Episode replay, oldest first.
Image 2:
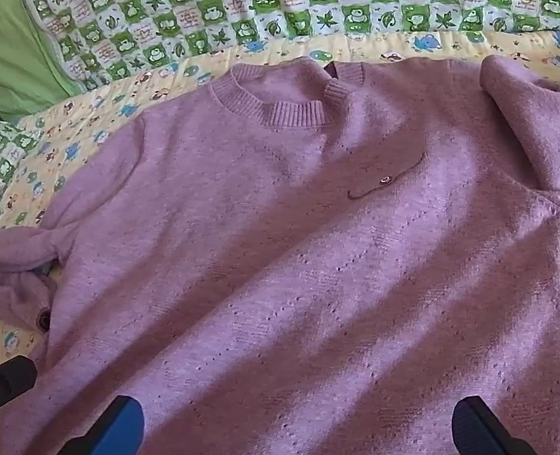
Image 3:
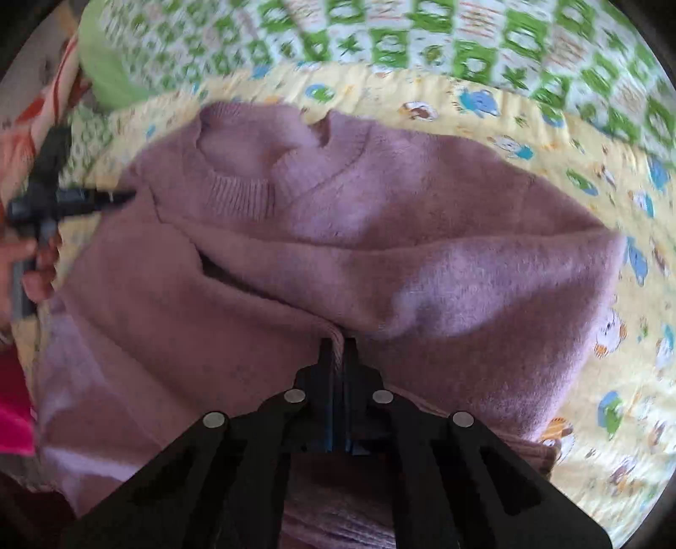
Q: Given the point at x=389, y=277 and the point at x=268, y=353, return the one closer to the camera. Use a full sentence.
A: Of the point at x=389, y=277 and the point at x=268, y=353, nearest the camera position is the point at x=389, y=277.
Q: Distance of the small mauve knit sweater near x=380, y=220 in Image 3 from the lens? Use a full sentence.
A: The distance from the camera to the small mauve knit sweater near x=380, y=220 in Image 3 is 12.6 centimeters.
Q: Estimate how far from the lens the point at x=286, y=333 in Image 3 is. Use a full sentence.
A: The point at x=286, y=333 in Image 3 appears at a camera distance of 13.0 centimeters.
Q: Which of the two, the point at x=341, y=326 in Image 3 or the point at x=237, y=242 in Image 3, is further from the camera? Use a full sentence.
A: Between the point at x=341, y=326 in Image 3 and the point at x=237, y=242 in Image 3, the more distant from the lens is the point at x=237, y=242 in Image 3.
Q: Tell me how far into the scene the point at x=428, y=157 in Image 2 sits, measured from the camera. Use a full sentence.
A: Seen from the camera, the point at x=428, y=157 in Image 2 lies at a depth of 26.1 centimeters.
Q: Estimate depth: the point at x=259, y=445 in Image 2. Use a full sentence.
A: The depth of the point at x=259, y=445 in Image 2 is 16.6 centimeters.
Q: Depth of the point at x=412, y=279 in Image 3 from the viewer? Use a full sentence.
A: The range from the camera to the point at x=412, y=279 in Image 3 is 10.4 centimeters.
